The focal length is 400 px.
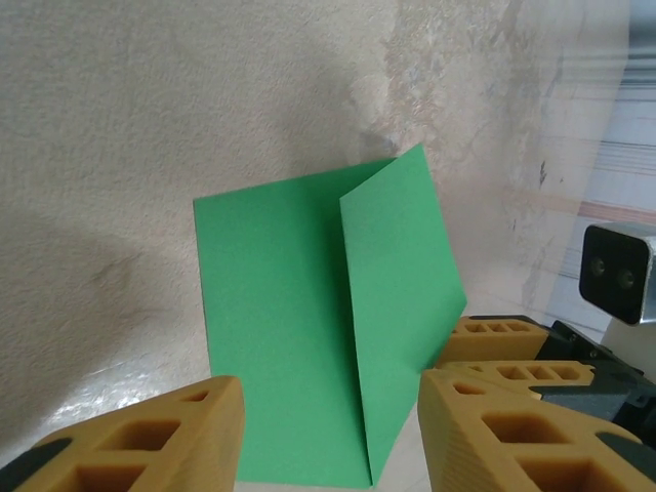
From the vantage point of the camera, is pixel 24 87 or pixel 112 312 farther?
pixel 112 312

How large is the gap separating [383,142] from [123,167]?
0.336ft

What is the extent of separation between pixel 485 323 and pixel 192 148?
0.581 feet

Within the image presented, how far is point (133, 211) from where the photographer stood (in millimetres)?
89

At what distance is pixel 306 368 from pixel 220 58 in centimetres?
10.9

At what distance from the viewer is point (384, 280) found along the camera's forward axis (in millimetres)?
153

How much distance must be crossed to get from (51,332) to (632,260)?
21.9 centimetres

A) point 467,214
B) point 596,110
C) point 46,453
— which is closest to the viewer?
point 46,453

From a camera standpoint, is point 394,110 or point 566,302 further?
point 566,302

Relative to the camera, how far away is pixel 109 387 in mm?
96

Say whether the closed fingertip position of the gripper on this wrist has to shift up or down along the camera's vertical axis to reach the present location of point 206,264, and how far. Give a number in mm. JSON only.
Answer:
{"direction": "up", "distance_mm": 28}

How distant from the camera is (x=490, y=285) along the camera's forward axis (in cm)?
34.0

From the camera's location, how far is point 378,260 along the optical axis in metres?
0.15

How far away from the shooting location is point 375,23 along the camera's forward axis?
13.6 centimetres

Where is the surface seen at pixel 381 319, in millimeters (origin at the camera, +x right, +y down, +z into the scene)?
(23, 30, 157)

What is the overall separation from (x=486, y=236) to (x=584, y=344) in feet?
0.37

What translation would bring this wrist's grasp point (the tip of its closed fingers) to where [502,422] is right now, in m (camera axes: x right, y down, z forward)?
(0.032, -0.002, -0.022)

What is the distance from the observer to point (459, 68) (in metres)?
0.19

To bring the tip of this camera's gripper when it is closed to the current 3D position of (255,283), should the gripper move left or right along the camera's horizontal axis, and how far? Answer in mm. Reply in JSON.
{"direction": "left", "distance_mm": 22}

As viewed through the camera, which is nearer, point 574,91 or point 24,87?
point 24,87

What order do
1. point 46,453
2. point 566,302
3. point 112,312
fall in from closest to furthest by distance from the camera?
point 46,453
point 112,312
point 566,302

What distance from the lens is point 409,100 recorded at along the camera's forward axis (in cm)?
16.5

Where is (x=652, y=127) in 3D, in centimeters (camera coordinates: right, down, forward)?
(51.9, -18.3, 62.5)

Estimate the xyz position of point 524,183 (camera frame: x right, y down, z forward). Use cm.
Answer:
(17.1, -5.1, 34.0)

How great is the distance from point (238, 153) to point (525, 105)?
0.26 meters

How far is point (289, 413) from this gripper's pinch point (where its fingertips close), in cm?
6.5

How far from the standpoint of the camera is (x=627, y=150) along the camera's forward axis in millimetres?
640
